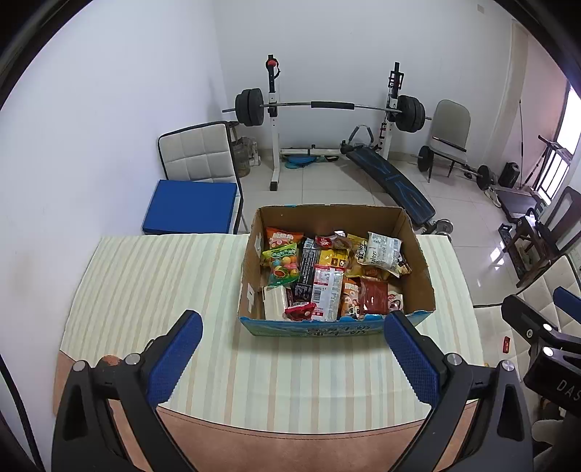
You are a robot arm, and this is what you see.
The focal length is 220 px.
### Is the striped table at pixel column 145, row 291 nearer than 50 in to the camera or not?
yes

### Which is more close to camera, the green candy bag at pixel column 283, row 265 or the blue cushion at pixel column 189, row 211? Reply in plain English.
Looks like the green candy bag.

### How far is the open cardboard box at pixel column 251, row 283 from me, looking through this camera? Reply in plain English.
About 16.4 in.

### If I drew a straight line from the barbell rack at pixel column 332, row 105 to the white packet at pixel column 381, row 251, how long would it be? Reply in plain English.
It comes to 64.9 in.

